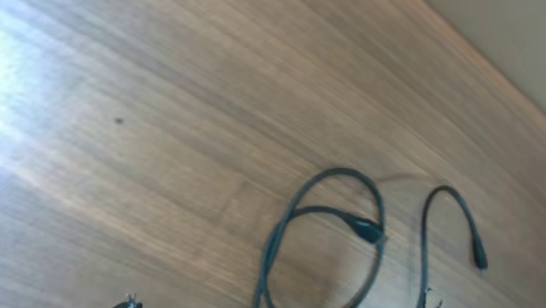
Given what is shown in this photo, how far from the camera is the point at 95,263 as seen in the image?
34.9 cm

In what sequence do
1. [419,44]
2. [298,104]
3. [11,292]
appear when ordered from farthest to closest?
[419,44] → [298,104] → [11,292]

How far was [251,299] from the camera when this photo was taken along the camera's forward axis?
1.280ft

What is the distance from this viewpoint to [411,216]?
1.493ft

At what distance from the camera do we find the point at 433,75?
47.4cm

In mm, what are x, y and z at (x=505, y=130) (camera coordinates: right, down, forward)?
(292, -29, 505)

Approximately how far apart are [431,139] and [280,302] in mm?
251

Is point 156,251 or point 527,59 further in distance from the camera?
point 527,59

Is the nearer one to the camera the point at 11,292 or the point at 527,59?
the point at 11,292

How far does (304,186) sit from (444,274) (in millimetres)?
209

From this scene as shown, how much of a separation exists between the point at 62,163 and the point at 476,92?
0.46 metres

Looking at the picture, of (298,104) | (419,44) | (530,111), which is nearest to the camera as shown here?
(298,104)

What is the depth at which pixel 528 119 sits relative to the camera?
0.52m

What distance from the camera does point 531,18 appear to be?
0.42m

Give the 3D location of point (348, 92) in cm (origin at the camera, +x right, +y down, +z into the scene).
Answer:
(8.0, -6.4, 43.6)

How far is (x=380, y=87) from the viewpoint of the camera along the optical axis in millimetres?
449

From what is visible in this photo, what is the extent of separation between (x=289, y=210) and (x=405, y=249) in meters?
0.15

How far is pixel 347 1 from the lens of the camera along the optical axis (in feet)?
1.45

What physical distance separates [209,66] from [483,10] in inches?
11.92

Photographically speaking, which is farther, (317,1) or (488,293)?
(488,293)

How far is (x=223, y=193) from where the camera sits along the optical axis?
0.39 metres

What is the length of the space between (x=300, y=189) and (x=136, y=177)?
0.513 ft

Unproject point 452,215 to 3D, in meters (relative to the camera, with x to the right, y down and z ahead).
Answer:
(0.213, 0.073, 0.474)
